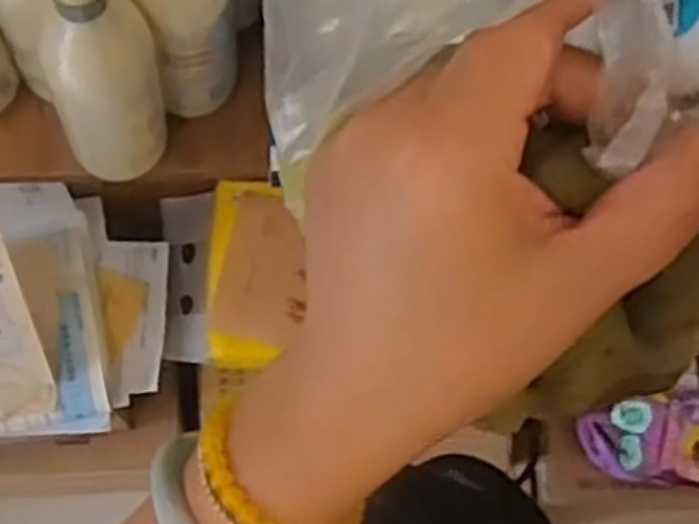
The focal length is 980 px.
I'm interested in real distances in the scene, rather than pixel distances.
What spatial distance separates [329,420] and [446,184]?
0.070m

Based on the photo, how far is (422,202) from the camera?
8.79 inches

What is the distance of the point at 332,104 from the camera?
0.243 metres

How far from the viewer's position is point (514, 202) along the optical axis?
225 mm

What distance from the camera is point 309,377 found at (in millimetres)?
256

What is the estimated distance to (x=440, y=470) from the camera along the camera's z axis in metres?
0.539

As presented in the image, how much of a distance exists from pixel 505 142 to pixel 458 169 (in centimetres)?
1.2

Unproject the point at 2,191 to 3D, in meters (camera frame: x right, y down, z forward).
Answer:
(-0.324, -0.066, 0.897)

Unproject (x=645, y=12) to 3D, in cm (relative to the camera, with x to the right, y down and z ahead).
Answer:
(5.8, -4.9, 21.2)

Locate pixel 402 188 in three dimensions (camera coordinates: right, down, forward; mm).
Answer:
(11, -16, 223)

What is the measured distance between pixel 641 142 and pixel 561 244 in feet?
0.091

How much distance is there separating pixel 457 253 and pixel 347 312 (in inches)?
1.31

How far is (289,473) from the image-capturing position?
0.255 metres

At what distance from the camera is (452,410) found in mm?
240

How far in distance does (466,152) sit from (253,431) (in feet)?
0.317

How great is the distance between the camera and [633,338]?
289 mm

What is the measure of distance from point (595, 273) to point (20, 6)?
0.568m

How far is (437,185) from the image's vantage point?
221mm
